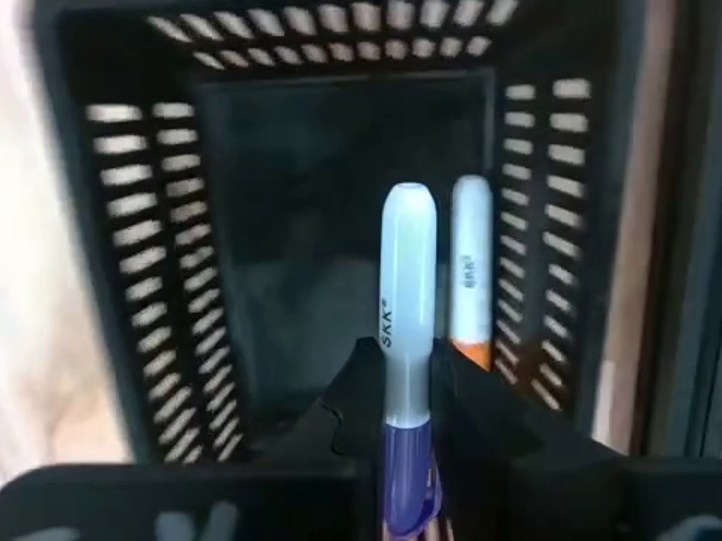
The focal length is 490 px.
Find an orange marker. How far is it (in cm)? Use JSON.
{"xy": [473, 271], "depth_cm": 14.7}
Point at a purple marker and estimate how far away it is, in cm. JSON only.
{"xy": [405, 302], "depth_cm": 9.3}
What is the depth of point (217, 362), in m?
0.15
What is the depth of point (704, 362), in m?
0.15
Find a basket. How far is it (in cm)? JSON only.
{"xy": [163, 242], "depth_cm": 12.5}
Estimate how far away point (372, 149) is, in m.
0.14
